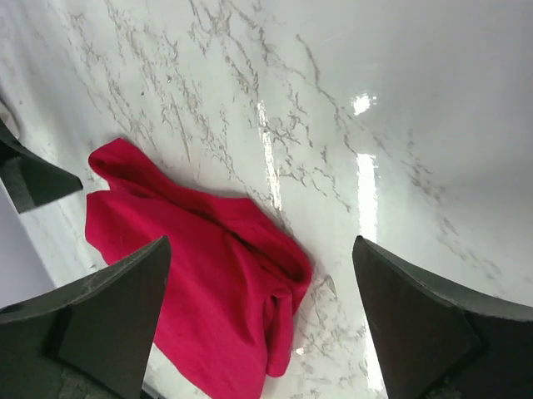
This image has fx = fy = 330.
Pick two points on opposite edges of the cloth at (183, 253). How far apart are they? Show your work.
Physical size ≈ 24.7 cm
Endpoints: (89, 159), (289, 359)
Size in pixels = √((289 - 89)² + (359 - 159)²) = 283 px
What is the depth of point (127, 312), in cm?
10.2
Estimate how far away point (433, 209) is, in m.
0.159
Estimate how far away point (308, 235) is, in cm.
21.4
